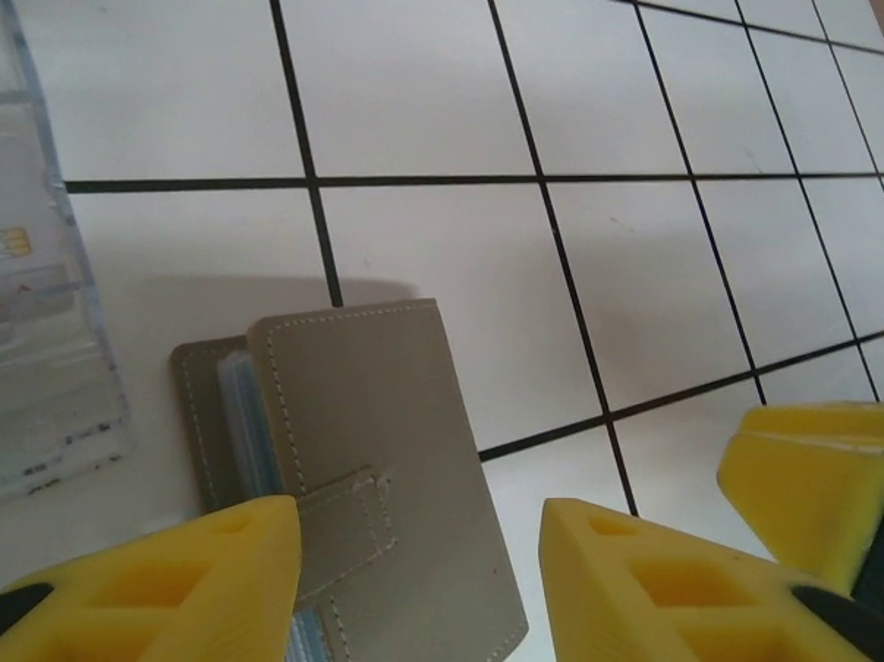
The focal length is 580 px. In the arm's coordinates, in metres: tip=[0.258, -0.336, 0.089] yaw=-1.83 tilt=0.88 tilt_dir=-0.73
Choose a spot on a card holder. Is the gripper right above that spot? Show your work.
Card holder: pixel (406, 574)
Going straight down, the gripper lands at: (327, 515)
Gap right in the image ≈ 0.024 m
Gap up in the image ≈ -0.014 m
Image right, in the arm's axes = (cos(yaw), sin(yaw)) = (cos(-1.83), sin(-1.83)) = (-0.256, -0.967)
Image up, in the arm's axes = (-sin(yaw), cos(yaw)) = (0.967, -0.256)
Move = gap right * image right + gap up * image up = 0.024 * (-0.256, -0.967) + (-0.014) * (0.967, -0.256) = (-0.020, -0.020) m
Target = tip + move = (0.258, -0.336) + (-0.020, -0.020) = (0.238, -0.356) m
Length of the move = sqrt((-0.020)^2 + (-0.020)^2) = 0.028 m
Lined up (within 0.02 m)? 0.028 >= 0.02, so no
